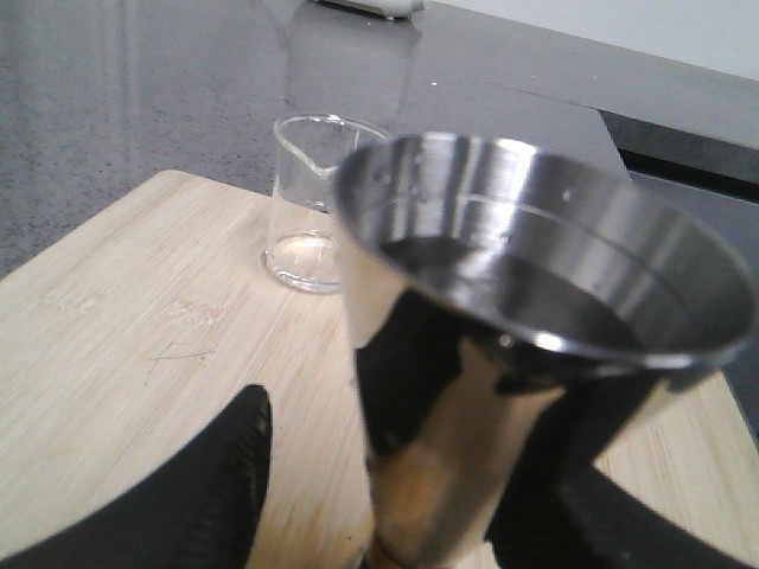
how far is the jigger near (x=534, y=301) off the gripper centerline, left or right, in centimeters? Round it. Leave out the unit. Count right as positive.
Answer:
2
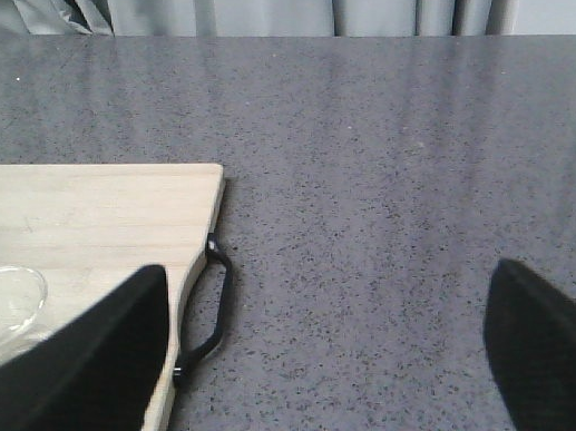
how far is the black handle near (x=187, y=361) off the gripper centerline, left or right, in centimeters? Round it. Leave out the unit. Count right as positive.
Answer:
-8
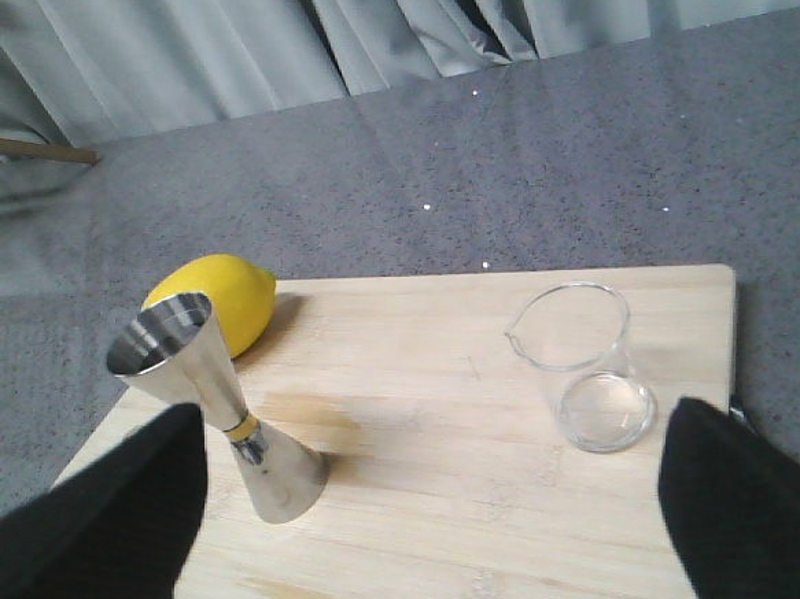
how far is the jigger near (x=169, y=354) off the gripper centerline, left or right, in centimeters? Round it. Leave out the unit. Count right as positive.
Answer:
-12
